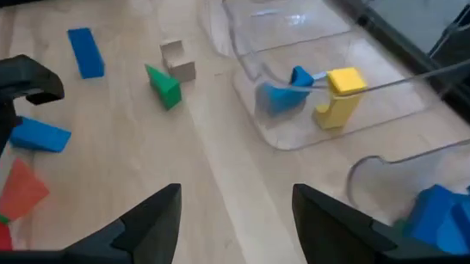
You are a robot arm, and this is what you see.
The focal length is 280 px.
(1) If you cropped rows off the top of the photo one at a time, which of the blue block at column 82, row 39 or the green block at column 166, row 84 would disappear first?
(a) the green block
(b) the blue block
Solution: b
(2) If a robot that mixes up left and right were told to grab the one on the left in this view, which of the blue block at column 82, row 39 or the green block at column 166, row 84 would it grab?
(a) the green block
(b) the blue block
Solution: a
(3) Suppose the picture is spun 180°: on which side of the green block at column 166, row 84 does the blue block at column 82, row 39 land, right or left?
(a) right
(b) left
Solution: a
